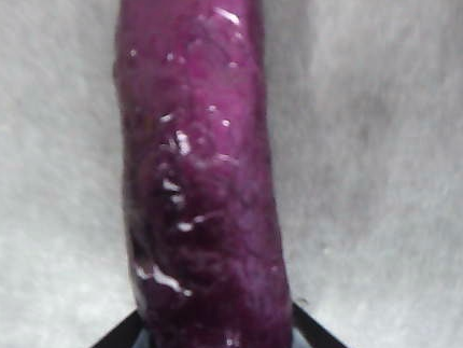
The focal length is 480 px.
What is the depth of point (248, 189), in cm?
9.8
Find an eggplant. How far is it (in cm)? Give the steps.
Position in the image: (204, 235)
Edges: (124, 206), (271, 190)
Span in pixels = sqrt((271 - 124)^2 + (206 - 190)^2) = 148 px
Real span ≈ 3.2 cm
Depth = focal length * real span / span in pixels = 480 * 3.2 / 148 = 10.4 cm
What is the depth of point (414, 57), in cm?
12.5
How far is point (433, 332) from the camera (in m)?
0.144
